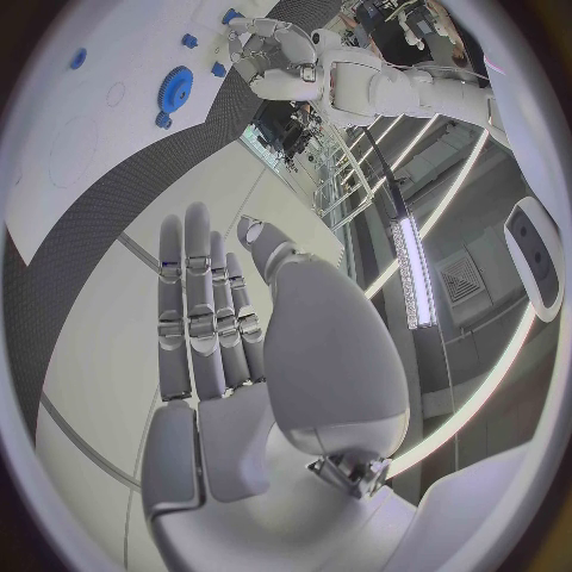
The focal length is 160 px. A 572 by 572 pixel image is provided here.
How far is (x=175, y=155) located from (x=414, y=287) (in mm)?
809

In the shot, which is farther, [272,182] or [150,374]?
[272,182]

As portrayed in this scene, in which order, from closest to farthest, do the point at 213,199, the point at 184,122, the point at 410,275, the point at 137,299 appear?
the point at 184,122
the point at 410,275
the point at 137,299
the point at 213,199

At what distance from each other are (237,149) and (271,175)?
368 millimetres

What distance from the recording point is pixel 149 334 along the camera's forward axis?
891 millimetres

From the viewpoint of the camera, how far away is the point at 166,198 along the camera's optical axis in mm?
983

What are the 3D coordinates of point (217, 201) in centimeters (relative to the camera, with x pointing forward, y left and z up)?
(118.7, 51.3, 55.0)

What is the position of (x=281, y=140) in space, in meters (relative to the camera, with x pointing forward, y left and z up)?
(1.699, -0.015, 1.462)

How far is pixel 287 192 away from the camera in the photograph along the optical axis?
145.1cm

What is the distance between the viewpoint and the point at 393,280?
215.8cm

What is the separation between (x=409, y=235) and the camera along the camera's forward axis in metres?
0.518

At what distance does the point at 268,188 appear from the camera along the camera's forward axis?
4.531ft

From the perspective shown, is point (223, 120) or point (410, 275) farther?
point (410, 275)

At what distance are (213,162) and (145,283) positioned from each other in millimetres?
931

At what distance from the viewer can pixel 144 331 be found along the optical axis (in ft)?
2.864

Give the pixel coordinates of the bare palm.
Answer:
(227, 406)

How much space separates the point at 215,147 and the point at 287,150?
176.4 centimetres

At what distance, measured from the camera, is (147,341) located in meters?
0.879
